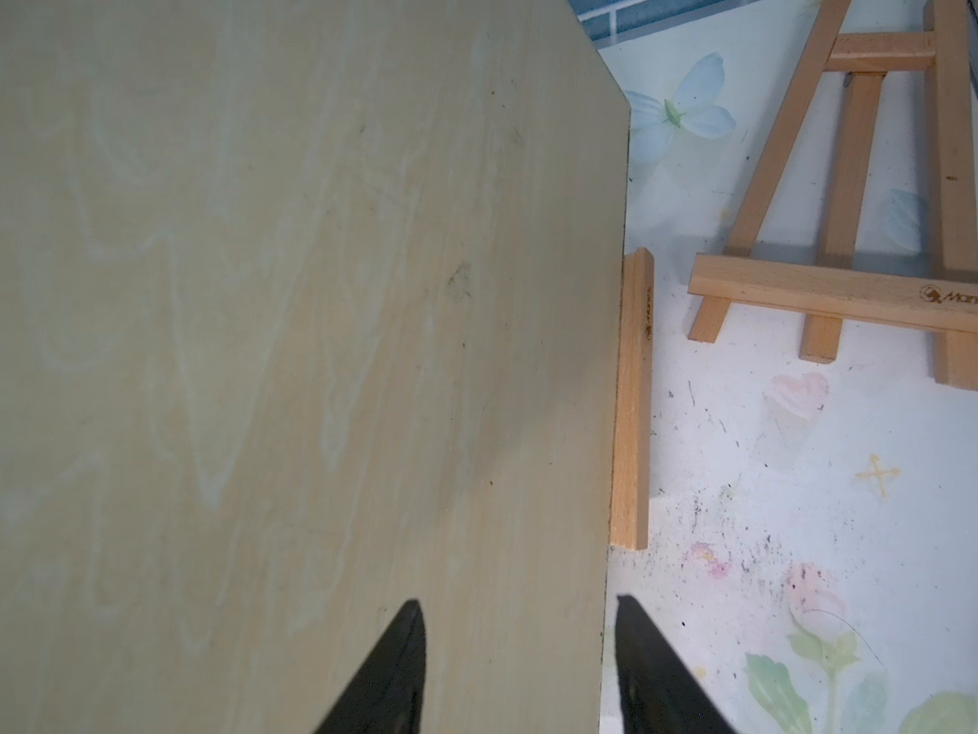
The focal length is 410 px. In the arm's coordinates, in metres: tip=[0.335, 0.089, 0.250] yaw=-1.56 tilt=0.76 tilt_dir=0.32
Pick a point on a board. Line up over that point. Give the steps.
Board: at (269, 222)
Spot straight below the gripper: (588, 542)
Gap right in the picture ≈ -0.066 m
Gap up in the picture ≈ 0.094 m
Picture right, in the arm's axes = (cos(yaw), sin(yaw)) = (cos(-1.56), sin(-1.56)) = (0.011, -1.000)
Picture up, in the arm's axes = (-sin(yaw), cos(yaw)) = (1.000, 0.011)
Move = gap right × picture right + gap up × picture up = -0.066 × (0.011, -1.000) + 0.094 × (1.000, 0.011) = (0.093, 0.067) m
New position = tip + move = (0.335, 0.089) + (0.093, 0.067) = (0.428, 0.156) m
Distance to move = √(0.093² + 0.067²) = 0.115 m
Lined up already (within 0.02 m)? 0.115 ≥ 0.02, so no
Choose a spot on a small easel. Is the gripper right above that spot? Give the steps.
Small easel: at (953, 307)
Spot straight below the gripper: (588, 542)
Gap right in the picture ≈ 0.220 m
Gap up in the picture ≈ 0.131 m
Picture right, in the arm's axes = (cos(yaw), sin(yaw)) = (cos(-1.56), sin(-1.56)) = (0.011, -1.000)
Picture up, in the arm's axes = (-sin(yaw), cos(yaw)) = (1.000, 0.011)
Move = gap right × picture right + gap up × picture up = 0.220 × (0.011, -1.000) + 0.131 × (1.000, 0.011) = (0.133, -0.219) m
New position = tip + move = (0.335, 0.089) + (0.133, -0.219) = (0.468, -0.130) m
Distance to move = √(0.133² + (-0.219)²) = 0.256 m
Lined up (within 0.02 m)? 0.256 ≥ 0.02, so no
